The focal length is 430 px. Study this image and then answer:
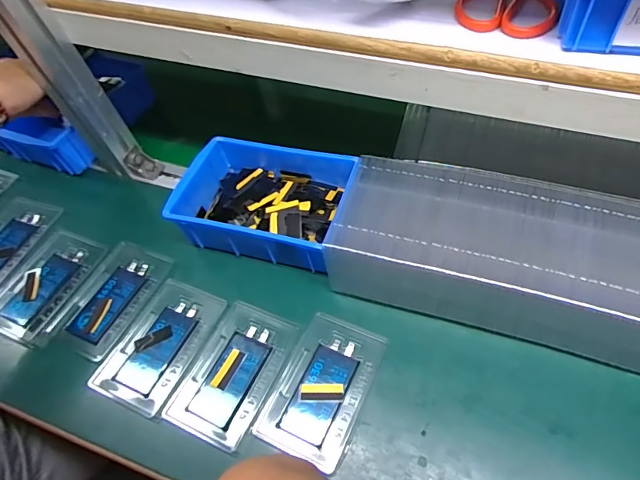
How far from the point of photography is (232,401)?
415mm

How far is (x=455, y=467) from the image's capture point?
362mm

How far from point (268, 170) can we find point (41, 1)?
27.8cm

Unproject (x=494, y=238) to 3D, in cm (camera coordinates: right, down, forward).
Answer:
(16.1, -0.2, 38.5)

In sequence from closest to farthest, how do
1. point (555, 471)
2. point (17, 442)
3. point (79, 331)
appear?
point (555, 471), point (79, 331), point (17, 442)

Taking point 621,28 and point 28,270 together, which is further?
point 28,270

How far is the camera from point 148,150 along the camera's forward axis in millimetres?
685

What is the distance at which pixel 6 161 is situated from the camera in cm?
66.1

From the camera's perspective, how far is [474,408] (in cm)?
38.6

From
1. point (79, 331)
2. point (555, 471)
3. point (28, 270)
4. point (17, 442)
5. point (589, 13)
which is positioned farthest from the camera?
point (17, 442)

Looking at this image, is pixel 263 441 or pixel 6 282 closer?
pixel 263 441

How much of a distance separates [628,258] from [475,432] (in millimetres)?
205

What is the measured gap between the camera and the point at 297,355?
1.419 feet

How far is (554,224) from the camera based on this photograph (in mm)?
387

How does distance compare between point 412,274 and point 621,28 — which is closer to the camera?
point 621,28

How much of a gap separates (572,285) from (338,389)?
0.228 meters

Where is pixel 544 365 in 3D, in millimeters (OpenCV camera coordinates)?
(217, 122, 398)

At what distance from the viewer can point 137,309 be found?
490 millimetres

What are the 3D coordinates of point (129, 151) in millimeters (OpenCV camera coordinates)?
(-249, -116, 597)

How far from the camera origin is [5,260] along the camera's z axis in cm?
54.0

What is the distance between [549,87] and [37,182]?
656mm

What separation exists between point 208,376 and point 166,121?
17.23 inches

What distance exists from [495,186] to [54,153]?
0.549m
